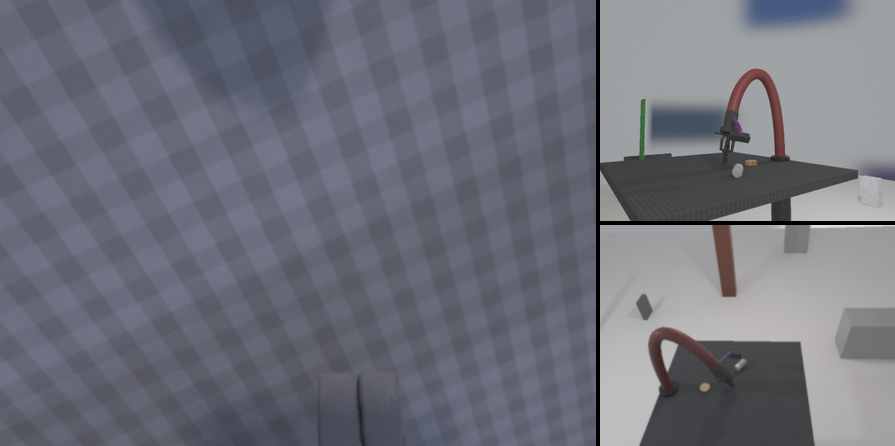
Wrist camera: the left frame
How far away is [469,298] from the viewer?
5.55 inches

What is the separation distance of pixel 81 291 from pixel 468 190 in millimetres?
93

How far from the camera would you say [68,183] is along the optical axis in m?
0.108

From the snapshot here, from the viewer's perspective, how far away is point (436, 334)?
0.472ft

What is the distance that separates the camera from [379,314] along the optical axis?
137 mm

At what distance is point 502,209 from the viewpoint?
0.132 meters

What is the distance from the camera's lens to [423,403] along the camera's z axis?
0.154 metres

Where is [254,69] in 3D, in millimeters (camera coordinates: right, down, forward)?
(-9, -30, 107)

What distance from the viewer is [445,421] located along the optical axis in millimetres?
159

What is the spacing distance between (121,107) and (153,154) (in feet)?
0.035

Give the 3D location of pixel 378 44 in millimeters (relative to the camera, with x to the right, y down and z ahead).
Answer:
(16, -36, 110)

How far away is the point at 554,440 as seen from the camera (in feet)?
0.567

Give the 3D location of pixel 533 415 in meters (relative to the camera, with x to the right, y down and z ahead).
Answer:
(0.075, 0.061, 0.165)

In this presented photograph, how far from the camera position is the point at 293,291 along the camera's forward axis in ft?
0.423
